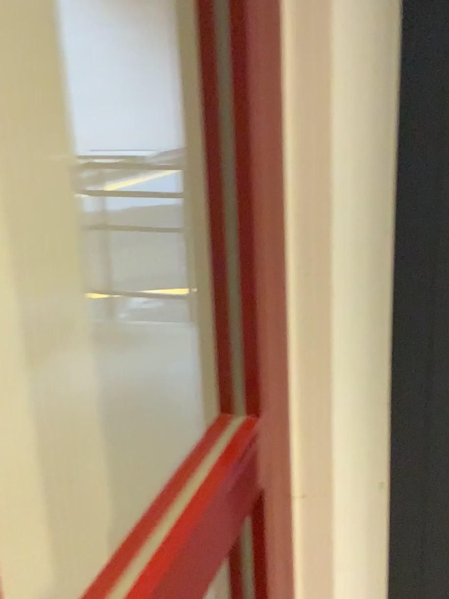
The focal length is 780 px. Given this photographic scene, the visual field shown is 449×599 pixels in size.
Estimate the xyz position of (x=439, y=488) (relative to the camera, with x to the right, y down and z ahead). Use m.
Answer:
(0.42, 0.37, 1.51)

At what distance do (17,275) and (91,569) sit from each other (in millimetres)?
558

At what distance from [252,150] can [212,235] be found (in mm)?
107

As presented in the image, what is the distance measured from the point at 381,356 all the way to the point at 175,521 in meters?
0.76

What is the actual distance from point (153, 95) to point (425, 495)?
38.5 inches

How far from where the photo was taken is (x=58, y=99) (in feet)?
3.43

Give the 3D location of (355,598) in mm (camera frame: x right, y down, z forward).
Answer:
(227, 519, 1356)

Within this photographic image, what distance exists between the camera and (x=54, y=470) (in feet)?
4.49

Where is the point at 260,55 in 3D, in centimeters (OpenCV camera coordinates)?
(4, -26, 82)

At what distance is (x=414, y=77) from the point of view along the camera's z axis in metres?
1.30

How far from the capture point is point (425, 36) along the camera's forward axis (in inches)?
50.0

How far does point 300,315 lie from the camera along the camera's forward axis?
101 cm

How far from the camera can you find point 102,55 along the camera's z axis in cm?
99

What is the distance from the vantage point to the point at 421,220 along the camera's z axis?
1372mm

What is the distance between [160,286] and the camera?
3.50ft

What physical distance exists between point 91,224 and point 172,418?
0.30 m

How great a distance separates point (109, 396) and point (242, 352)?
0.33m

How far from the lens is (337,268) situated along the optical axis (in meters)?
1.03
